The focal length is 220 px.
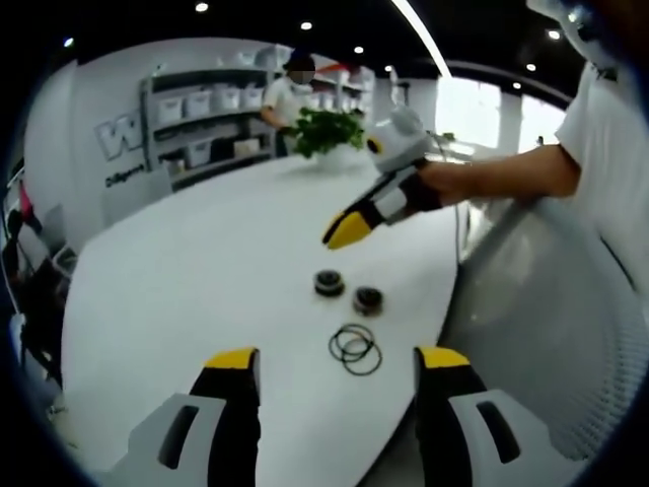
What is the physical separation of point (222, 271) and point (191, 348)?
159 millimetres

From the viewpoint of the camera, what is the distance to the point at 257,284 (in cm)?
31.7

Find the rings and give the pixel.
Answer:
(355, 349)

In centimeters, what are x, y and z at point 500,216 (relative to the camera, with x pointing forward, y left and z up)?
(27.9, -28.5, 5.6)

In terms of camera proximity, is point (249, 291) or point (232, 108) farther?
point (232, 108)

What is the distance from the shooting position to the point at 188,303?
0.901 ft

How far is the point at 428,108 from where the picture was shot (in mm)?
3771

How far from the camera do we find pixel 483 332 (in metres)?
0.20

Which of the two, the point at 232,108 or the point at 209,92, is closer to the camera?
the point at 209,92

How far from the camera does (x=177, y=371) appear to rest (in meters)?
0.18

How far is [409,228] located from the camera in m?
0.46

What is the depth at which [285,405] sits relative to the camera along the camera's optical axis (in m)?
0.17

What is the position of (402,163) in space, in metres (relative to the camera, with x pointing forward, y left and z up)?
(0.237, -0.086, 0.104)

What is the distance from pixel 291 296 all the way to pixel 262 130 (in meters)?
3.07

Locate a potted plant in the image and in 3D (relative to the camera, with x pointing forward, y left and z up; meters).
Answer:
(328,131), at (0.789, 0.014, 0.485)

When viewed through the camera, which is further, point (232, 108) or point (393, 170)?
point (232, 108)

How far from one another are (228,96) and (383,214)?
7.659ft

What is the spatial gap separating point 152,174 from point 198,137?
1643mm

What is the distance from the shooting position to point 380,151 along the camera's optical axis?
0.24 metres
